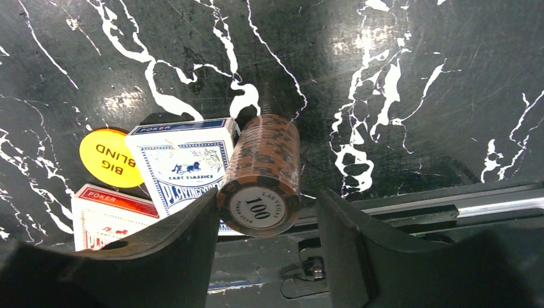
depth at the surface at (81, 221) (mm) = 212
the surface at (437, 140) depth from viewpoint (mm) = 183
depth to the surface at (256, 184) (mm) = 123
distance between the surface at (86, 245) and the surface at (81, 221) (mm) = 31
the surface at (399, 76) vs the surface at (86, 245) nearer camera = surface at (399, 76)
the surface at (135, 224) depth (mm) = 212
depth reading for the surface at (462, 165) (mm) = 194
